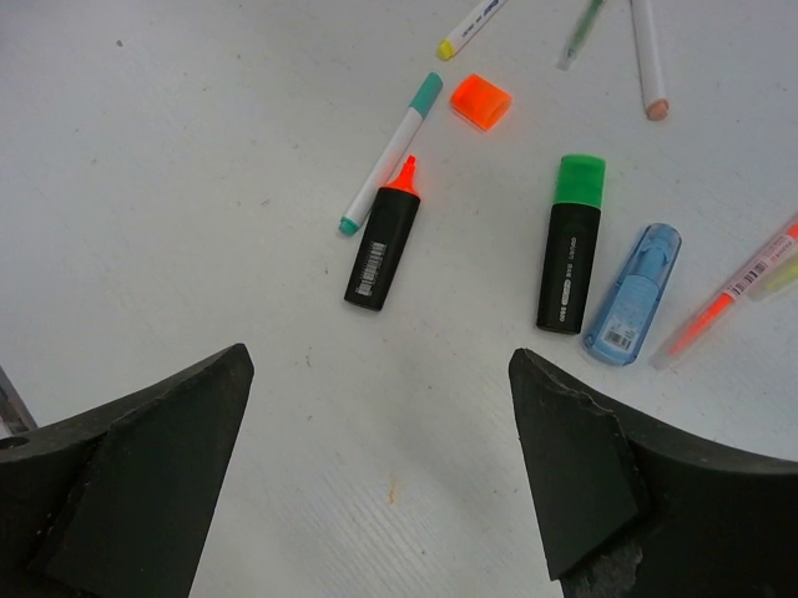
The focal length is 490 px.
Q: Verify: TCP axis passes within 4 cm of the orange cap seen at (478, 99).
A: No.
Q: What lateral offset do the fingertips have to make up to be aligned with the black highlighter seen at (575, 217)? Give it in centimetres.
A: 10.5 cm to the right.
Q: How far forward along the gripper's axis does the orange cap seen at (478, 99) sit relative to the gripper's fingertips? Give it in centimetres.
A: Around 21.6 cm.
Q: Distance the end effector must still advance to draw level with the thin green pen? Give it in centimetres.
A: Around 27.1 cm.
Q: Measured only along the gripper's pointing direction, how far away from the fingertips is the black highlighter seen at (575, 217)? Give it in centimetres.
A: Around 13.1 cm.
